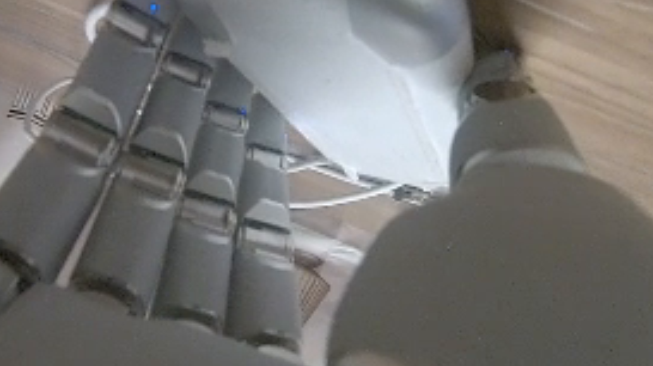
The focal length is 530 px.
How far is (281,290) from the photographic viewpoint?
0.127 metres

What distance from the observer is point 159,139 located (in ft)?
0.369

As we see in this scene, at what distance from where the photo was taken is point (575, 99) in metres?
0.142

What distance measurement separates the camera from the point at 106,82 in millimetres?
108

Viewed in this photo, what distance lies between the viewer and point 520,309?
0.051 m

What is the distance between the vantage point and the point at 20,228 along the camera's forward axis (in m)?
0.084

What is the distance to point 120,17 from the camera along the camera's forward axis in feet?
0.374
